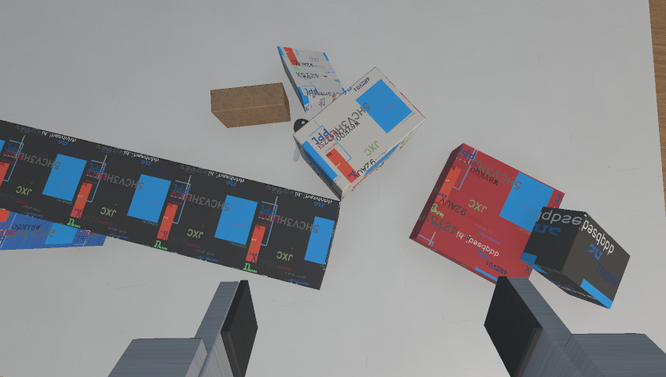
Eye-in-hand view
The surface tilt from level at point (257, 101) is 0°.
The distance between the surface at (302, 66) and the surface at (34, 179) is 23.2 centimetres.
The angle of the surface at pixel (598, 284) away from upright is 63°.
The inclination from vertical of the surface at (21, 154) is 90°.
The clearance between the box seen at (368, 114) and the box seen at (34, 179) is 1.5 centimetres.
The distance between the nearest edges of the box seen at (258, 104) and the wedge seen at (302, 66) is 1.1 centimetres.
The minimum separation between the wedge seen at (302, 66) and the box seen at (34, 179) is 10.2 centimetres.
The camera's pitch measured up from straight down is 9°.
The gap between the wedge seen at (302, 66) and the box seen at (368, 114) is 2.3 centimetres.
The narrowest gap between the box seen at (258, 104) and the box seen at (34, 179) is 6.6 centimetres.
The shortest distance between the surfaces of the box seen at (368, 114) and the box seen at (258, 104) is 4.1 centimetres.
